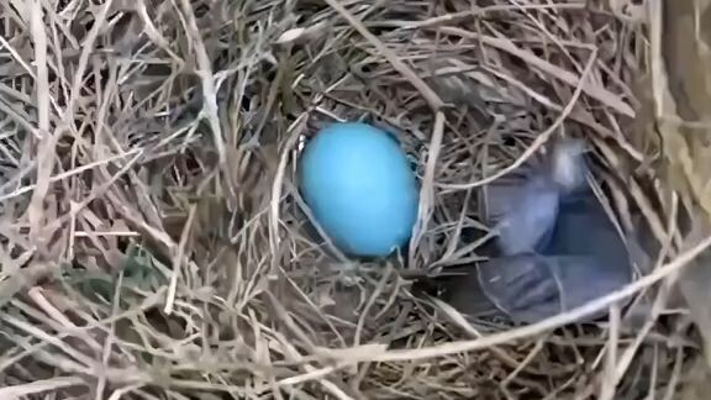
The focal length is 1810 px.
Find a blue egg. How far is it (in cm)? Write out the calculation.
Position in the image: (359, 188)
Endpoints: (327, 126), (391, 251)
Span in pixels = sqrt((391 - 327)**2 + (251 - 126)**2) = 140 px
Actual span ~ 2.1 cm
Depth = focal length * actual span / span in pixels = 1810 * 2.1 / 140 = 27.1 cm
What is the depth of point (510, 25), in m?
0.288
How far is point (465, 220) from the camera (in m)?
0.280
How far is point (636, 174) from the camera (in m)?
0.269
